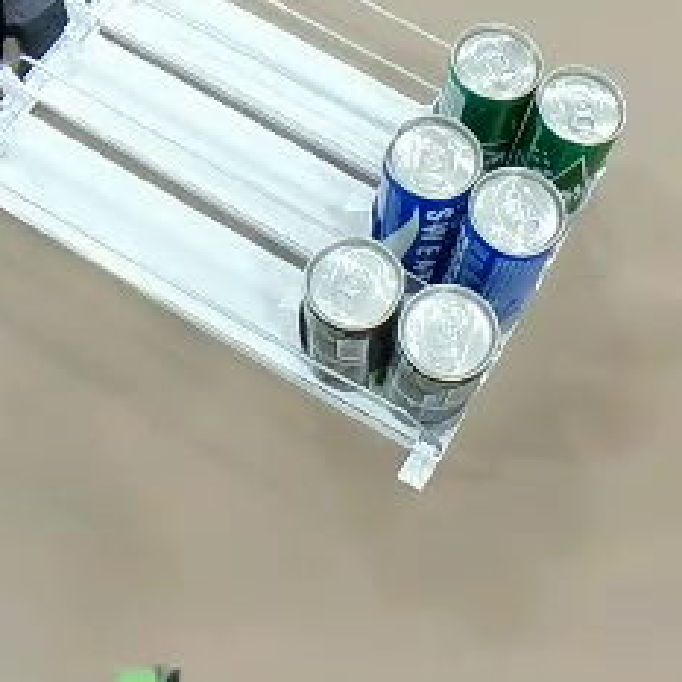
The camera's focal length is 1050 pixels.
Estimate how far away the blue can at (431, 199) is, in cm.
54.9
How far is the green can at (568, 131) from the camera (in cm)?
58.9
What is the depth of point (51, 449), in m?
0.607
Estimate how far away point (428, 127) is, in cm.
55.6
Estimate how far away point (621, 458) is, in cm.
66.4
